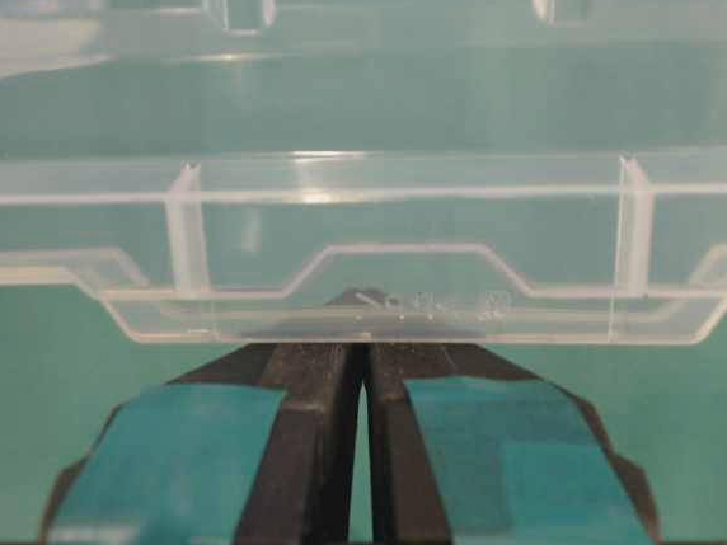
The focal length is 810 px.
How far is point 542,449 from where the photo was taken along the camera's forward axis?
3.03 inches

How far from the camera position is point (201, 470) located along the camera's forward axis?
7.2 centimetres

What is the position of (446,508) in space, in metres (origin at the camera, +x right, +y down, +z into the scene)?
(0.007, 0.020, 0.069)

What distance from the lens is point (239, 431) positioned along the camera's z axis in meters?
0.078

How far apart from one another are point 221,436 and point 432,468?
0.066 ft

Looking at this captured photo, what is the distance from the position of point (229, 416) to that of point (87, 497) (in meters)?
0.016

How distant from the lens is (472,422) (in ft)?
0.271

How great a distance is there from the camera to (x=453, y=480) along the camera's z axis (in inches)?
2.86

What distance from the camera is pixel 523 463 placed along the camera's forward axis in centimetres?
7.5

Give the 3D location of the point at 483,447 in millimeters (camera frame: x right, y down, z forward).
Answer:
(11, 17, 78)

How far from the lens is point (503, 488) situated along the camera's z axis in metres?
0.071

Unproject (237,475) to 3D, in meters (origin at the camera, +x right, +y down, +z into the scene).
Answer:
(-0.011, 0.018, 0.072)

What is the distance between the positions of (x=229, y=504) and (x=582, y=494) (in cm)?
3.0

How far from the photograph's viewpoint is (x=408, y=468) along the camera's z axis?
7.5cm

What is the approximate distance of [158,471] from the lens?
0.236ft
